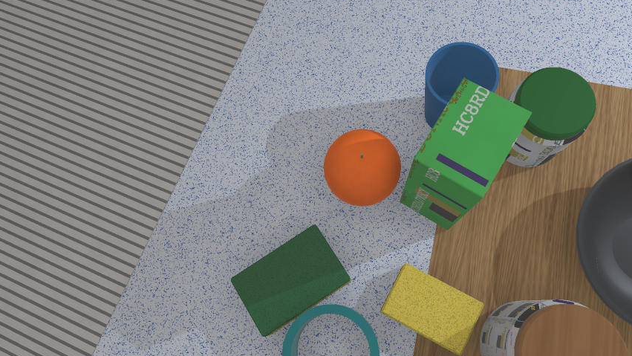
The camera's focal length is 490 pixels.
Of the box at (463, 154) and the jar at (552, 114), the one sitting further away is the jar.
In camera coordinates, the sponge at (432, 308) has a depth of 48.9 cm.
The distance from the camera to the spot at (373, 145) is 49.0 cm.
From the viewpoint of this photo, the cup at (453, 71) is 52.3 cm away.
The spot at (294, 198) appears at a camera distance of 55.9 cm.
